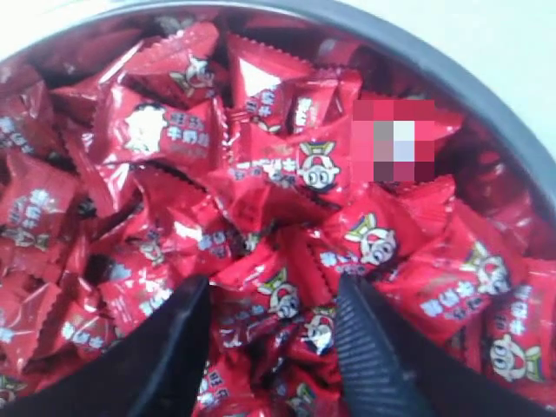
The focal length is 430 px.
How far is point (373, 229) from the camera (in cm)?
12.6
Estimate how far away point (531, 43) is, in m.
0.164
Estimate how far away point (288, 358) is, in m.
0.132
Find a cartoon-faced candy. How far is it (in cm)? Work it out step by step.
Position in the image: (377, 241)
Endpoints: (355, 225), (390, 258)
Size in the image = √((390 − 355)² + (258 − 225)²) = 48 px
Actual size ≈ 1.4 cm
Depth = focal length × actual size ÷ size in the image = 430 × 1.4 ÷ 48 = 12.5 cm
